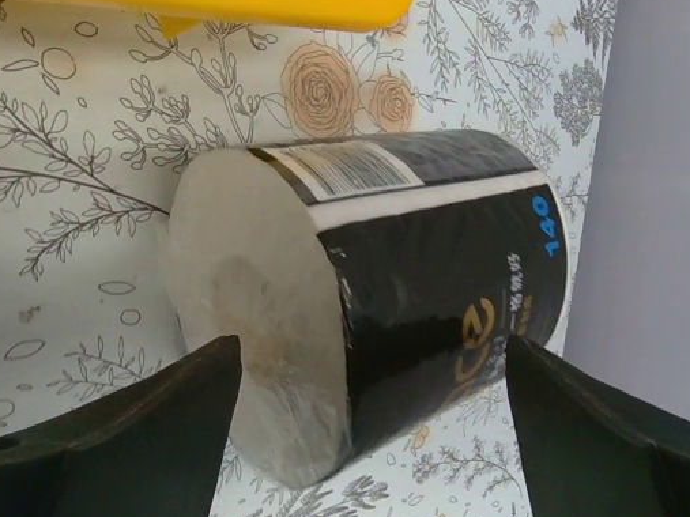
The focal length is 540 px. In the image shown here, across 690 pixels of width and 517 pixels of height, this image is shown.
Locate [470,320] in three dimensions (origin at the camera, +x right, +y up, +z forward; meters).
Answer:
(0.034, -0.017, 0.142)

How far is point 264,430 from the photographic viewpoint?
153mm

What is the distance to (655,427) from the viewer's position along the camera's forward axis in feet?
0.258

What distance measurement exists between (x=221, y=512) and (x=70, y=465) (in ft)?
0.542

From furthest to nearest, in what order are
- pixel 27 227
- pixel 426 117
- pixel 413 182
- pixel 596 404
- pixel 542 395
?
pixel 426 117
pixel 27 227
pixel 413 182
pixel 542 395
pixel 596 404

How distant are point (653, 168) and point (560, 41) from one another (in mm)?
129

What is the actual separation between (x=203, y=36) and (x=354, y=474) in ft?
0.669

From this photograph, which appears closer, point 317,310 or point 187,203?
point 317,310

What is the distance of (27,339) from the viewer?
166mm

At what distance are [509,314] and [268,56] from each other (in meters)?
0.132

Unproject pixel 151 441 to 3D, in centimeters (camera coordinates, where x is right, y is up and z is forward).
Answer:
(-3.3, -3.2, 9.2)

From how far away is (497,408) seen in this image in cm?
33.7

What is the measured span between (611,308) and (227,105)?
13.12 inches

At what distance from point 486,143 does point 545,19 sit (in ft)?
0.636

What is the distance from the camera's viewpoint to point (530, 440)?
0.121 m

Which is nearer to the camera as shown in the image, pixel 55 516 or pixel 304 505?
pixel 55 516

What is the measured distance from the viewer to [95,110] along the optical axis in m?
0.171

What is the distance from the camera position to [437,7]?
26.2 cm

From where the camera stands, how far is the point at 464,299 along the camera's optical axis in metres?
0.140

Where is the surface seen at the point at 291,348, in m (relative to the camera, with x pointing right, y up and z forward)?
(-0.013, -0.022, 0.132)

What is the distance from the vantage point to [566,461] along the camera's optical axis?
0.097 meters

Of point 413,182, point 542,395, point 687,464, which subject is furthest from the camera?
point 413,182

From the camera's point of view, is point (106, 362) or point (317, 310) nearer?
point (317, 310)
